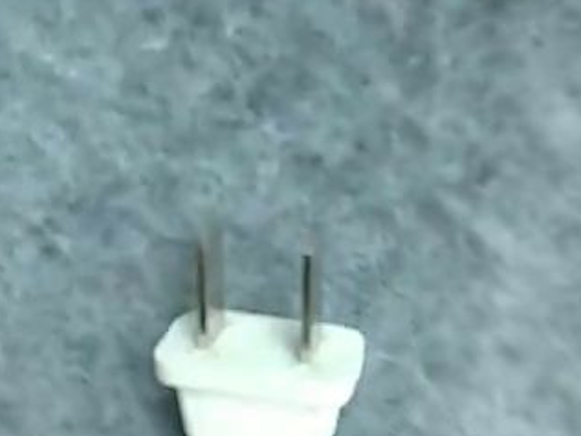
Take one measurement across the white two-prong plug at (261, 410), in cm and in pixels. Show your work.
Real span ≈ 2.4 cm
Opposite edges: (157, 376), (333, 435)
Apparent span = √((333 - 157)² + (435 - 376)²) = 186 px
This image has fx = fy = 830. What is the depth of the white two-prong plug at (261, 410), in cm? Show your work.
Distance from the camera = focal length · real span / apparent span = 830 · 2.4 / 186 = 10.7 cm
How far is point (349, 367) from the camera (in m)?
0.108
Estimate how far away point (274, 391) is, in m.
0.105
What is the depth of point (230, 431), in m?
0.110
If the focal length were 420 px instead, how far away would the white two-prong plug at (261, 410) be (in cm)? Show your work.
Distance from the camera = focal length · real span / apparent span = 420 · 2.4 / 186 = 5.4 cm
